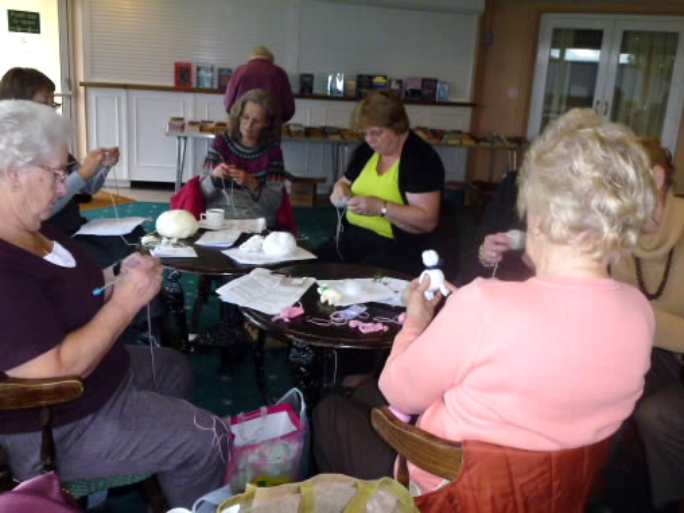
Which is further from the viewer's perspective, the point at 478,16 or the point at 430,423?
the point at 478,16

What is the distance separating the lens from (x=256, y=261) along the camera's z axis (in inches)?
90.7

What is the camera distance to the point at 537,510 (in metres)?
1.12

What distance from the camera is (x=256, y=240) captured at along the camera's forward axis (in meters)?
2.44

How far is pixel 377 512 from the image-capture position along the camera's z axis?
1.11m

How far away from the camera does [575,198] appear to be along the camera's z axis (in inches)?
42.3

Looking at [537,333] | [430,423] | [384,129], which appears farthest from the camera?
[384,129]

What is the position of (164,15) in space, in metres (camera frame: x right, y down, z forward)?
(-1.96, -2.66, 6.92)

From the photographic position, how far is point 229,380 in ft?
9.13

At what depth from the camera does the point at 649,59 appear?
7.78m

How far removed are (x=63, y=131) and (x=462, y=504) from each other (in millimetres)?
1251

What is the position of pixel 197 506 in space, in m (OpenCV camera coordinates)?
(-0.35, 0.61, 1.52)

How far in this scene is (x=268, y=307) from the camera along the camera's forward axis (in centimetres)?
188

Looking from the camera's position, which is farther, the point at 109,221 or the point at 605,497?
the point at 109,221

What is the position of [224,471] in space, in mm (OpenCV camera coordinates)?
(-300, 548, 1589)

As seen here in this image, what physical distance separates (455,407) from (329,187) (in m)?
6.60

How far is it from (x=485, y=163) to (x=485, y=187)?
5.11 ft

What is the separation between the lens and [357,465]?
148 cm

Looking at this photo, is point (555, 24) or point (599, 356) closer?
point (599, 356)

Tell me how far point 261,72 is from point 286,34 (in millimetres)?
2078

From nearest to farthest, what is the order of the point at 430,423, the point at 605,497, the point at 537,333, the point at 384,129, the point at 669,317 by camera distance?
the point at 537,333 → the point at 430,423 → the point at 669,317 → the point at 605,497 → the point at 384,129

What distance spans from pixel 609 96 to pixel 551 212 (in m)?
7.78

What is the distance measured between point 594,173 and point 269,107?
7.67ft
